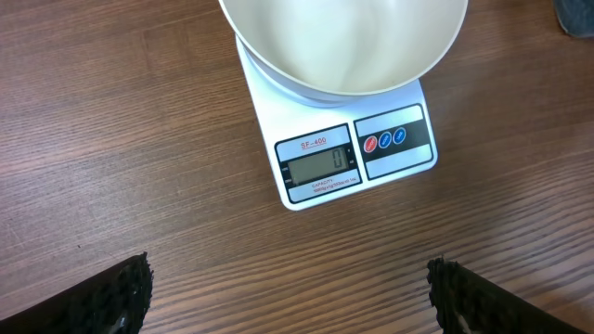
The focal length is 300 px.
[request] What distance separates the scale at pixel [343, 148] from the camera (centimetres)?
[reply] About 26 cm.
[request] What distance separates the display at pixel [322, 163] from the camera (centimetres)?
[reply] About 26 cm.
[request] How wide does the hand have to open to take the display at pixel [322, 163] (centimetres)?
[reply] About 2 cm.
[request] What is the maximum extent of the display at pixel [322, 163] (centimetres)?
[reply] About 5 cm.
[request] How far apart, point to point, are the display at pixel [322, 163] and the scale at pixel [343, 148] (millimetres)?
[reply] About 23 mm.
